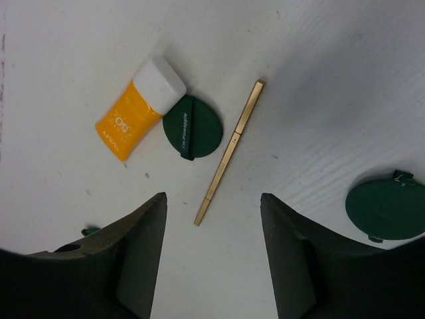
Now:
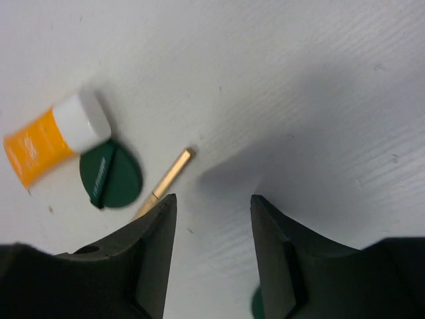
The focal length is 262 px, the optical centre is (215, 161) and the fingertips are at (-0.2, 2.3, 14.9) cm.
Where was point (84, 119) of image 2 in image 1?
[162, 79]
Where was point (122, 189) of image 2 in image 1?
[206, 137]
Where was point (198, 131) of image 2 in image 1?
[264, 61]
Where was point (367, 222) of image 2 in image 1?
out of view
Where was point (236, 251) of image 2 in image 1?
[322, 163]
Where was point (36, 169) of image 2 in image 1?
[130, 140]
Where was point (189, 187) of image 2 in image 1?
[266, 117]
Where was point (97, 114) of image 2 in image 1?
[171, 73]
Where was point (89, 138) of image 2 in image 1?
[169, 97]
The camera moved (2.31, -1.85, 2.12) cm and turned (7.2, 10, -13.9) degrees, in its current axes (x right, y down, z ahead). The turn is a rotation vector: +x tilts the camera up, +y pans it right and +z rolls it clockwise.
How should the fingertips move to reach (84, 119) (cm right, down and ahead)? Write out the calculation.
Match in image 1: (162, 79)
Lens distortion: small
Without the rotation = (162, 79) rotated by (-7.2, -10, 13.9) degrees = (133, 95)
Shift in x = 133 - 84 = 49 px
Pixels from centre = 133 - 215 = -82 px
Depth = (focal length · move right - pixels from centre · move ahead) / shift = (262 · 2.31 - (-82) · 2.12) / 49 = (605.22 - (-173.84)) / 49 = 779.06 / 49 = 15.9 cm
Right of the camera = (x - centre x) · depth / focal length = (84 - 215) · 15.9 / 262 = -8.0 cm
Down from the camera = (y - centre y) · depth / focal length = (119 - 161) · 15.9 / 262 = -2.5 cm
From the fingertips = (right, down, depth) - fingertips = (-8.0, -2.5, 15.9) - (-0.2, 2.3, 14.9) = (-7.8, -4.8, 1.0) cm
Is that point where the fingertips would close? no
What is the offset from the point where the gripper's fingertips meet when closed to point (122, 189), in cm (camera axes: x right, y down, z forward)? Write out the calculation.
Match in image 1: (206, 137)
Lens distortion: small
Without the rotation = (206, 137) rotated by (-7.2, -10, 13.9) degrees = (162, 163)
Shift in x = 162 - 122 = 40 px
Pixels from centre = 162 - 215 = -53 px
Depth = (focal length · move right - pixels from centre · move ahead) / shift = (262 · 2.31 - (-53) · 2.12) / 40 = (605.22 - (-112.36)) / 40 = 717.58 / 40 = 17.9 cm
Right of the camera = (x - centre x) · depth / focal length = (122 - 215) · 17.9 / 262 = -6.4 cm
Down from the camera = (y - centre y) · depth / focal length = (189 - 161) · 17.9 / 262 = 1.9 cm
From the fingertips = (right, down, depth) - fingertips = (-6.4, 1.9, 17.9) - (-0.2, 2.3, 14.9) = (-6.2, -0.4, 3.0) cm
Is that point where the fingertips would close? no
